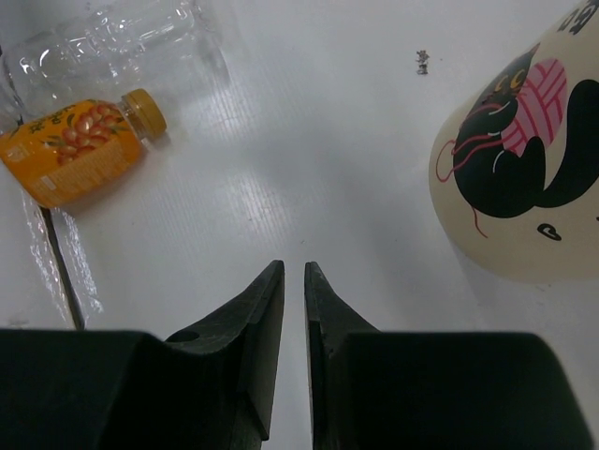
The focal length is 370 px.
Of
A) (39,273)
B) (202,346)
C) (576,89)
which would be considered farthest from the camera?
(39,273)

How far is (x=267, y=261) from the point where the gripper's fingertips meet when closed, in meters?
0.184

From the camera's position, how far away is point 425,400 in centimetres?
3.0

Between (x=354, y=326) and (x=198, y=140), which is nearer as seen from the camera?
(x=354, y=326)

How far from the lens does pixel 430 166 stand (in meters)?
0.360

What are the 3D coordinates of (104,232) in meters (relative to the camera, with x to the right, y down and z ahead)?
(-0.176, 0.008, 0.315)

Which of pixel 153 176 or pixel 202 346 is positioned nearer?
pixel 202 346

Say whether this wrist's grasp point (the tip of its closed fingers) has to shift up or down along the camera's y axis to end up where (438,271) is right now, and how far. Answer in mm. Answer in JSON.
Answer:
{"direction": "down", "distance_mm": 28}

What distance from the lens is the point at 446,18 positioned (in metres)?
0.400

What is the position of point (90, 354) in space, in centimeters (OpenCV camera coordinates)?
(-1.9, 1.2, 3.3)

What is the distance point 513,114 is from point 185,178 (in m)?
0.267

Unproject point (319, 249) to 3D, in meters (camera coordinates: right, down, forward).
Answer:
(0.011, 0.025, 0.338)

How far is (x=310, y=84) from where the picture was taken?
365 mm

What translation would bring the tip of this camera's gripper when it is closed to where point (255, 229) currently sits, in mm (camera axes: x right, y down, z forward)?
(-41, -13, 184)

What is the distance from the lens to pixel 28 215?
30.7 centimetres

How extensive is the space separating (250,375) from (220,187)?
10.89 inches

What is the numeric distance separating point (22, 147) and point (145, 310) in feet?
0.500

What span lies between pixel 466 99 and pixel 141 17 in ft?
1.107

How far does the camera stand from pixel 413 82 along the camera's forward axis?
1.249 ft

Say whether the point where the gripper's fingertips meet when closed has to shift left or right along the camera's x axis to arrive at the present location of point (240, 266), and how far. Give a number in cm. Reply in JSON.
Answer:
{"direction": "left", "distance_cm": 5.4}

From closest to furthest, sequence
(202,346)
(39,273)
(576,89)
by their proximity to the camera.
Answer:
(202,346) → (576,89) → (39,273)

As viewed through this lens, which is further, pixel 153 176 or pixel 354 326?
pixel 153 176

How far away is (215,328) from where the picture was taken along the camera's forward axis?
0.081 meters

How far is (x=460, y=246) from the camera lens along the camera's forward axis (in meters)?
0.349

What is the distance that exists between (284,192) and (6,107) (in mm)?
256

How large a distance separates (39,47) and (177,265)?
24.0 centimetres

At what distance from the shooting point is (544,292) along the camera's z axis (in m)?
0.360
